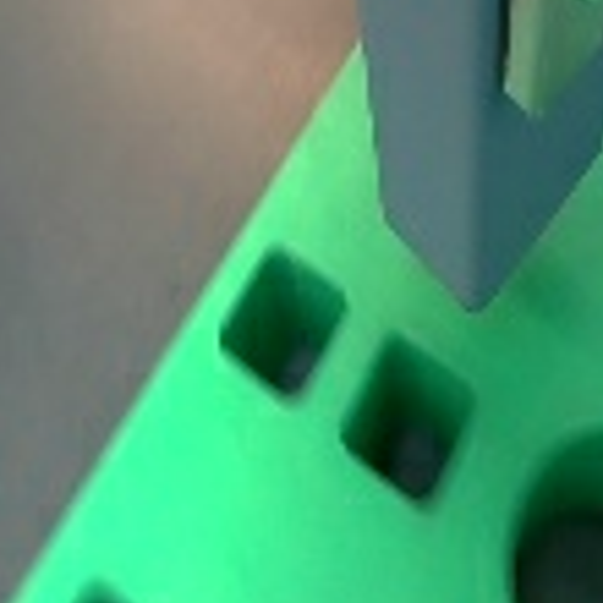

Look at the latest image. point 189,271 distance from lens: 0.298 m
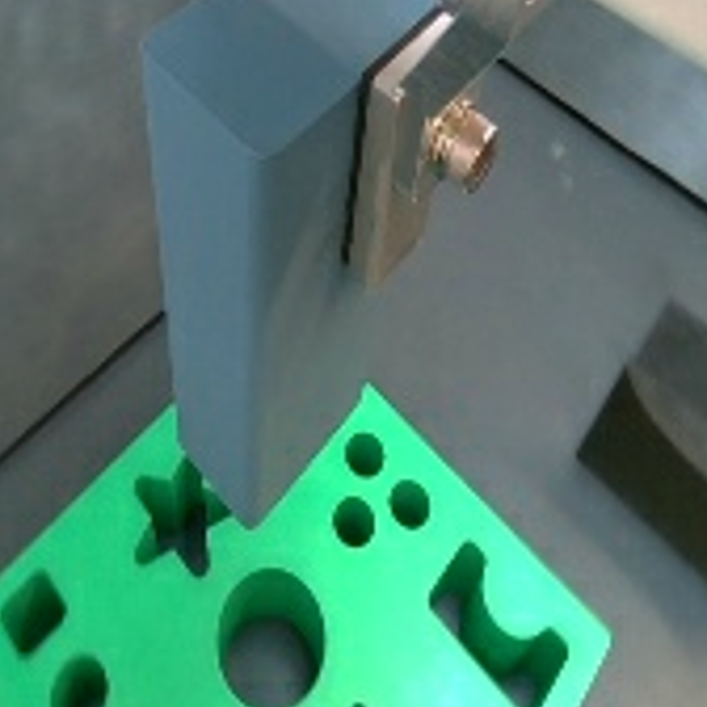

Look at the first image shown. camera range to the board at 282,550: 0.210 m
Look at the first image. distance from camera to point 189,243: 0.302 m
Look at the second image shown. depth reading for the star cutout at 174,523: 0.371 m
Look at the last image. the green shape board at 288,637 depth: 0.368 m
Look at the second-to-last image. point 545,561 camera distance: 0.245 m
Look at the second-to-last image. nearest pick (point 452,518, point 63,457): Point 452,518
